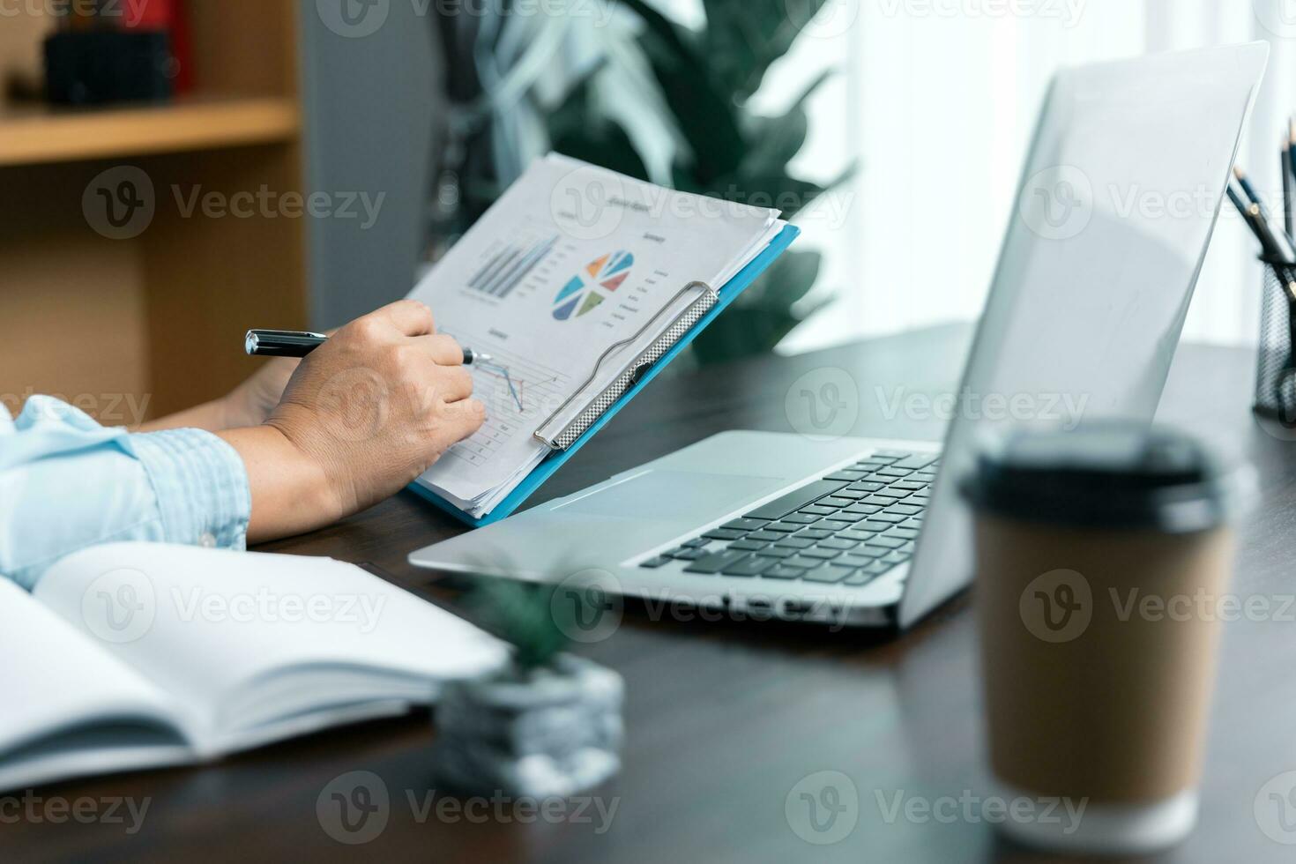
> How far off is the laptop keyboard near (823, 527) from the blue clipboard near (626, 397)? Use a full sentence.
The blue clipboard near (626, 397) and the laptop keyboard near (823, 527) sit about 4.9 inches from each other.
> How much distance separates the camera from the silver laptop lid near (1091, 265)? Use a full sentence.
Along the camera's viewing axis, the silver laptop lid near (1091, 265) is 28.4 inches out.
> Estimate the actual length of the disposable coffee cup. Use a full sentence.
Lengthwise, the disposable coffee cup comes in at around 4.8 inches.
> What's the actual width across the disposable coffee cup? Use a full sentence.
From the image, the width of the disposable coffee cup is estimated at 2.7 inches.
